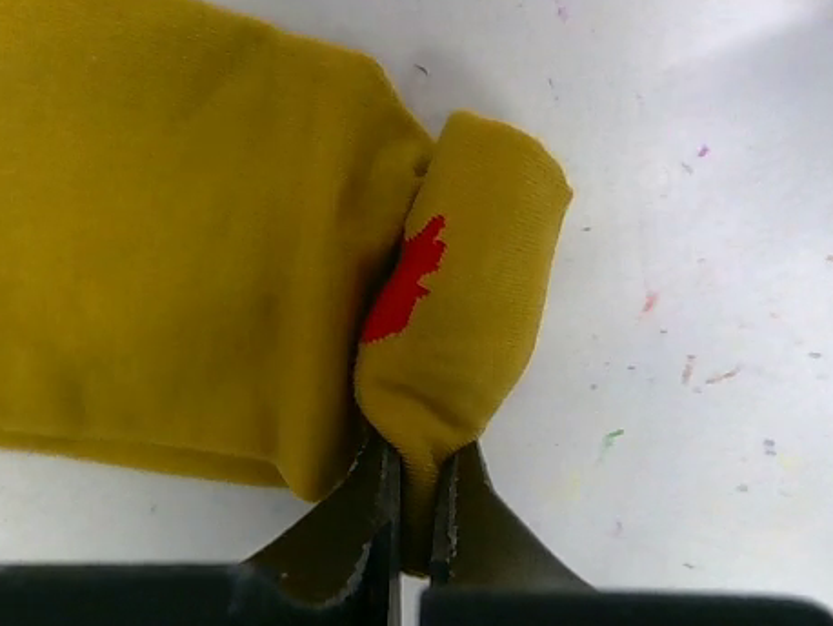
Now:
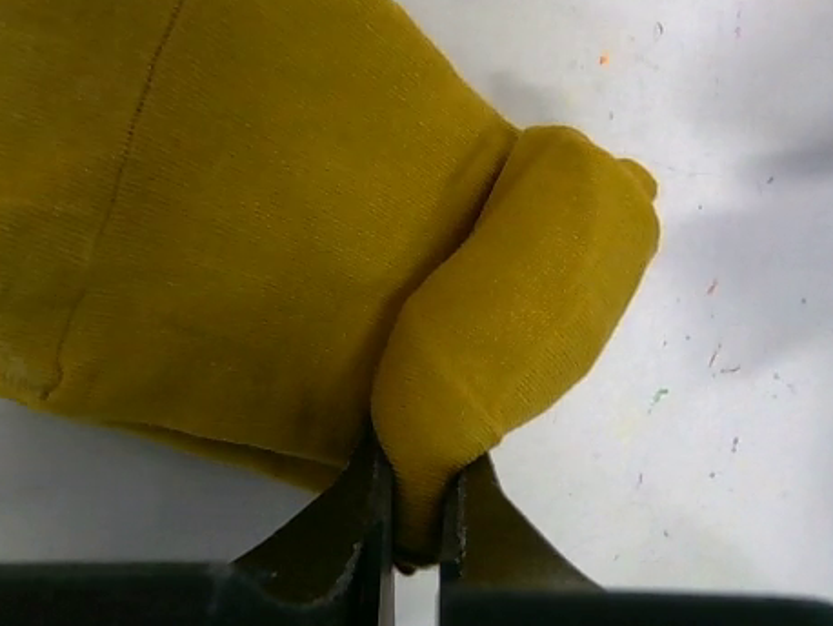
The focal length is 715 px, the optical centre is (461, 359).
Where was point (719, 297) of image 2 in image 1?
[671, 313]
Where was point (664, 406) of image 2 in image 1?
[627, 451]
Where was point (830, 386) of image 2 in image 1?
out of view
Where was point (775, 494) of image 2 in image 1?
out of view
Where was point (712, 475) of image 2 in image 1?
[746, 494]
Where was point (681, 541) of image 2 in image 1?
[721, 571]
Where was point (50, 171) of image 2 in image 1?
out of view
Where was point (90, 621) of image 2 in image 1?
on the gripper
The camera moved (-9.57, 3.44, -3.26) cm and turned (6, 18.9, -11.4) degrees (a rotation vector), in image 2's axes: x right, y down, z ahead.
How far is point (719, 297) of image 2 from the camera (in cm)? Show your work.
Match in image 1: (671, 313)
Lens distortion: small
Without the rotation = (671, 313) rotated by (-6, -18.9, 11.4) degrees = (428, 406)
Parallax in x = 428 − 719 = -291 px
Pixels from centre = 428 − 461 = -33 px
Depth = (focal length × move right − pixels from centre × move ahead) ÷ parallax = (715 × (-9.57) − (-33) × (-3.26)) ÷ (-291) = (-6842.55 − 107.58) ÷ (-291) = -6950.13 ÷ (-291) = 23.9 cm
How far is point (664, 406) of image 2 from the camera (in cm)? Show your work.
Match in image 1: (627, 451)
Lens distortion: small
Without the rotation = (627, 451) rotated by (-6, -18.9, 11.4) degrees = (361, 534)
Parallax in x = 361 − 664 = -303 px
Pixels from centre = 361 − 461 = -100 px
Depth = (focal length × move right − pixels from centre × move ahead) ÷ parallax = (715 × (-9.57) − (-100) × (-3.26)) ÷ (-303) = (-6842.55 − 326) ÷ (-303) = -7168.55 ÷ (-303) = 23.7 cm
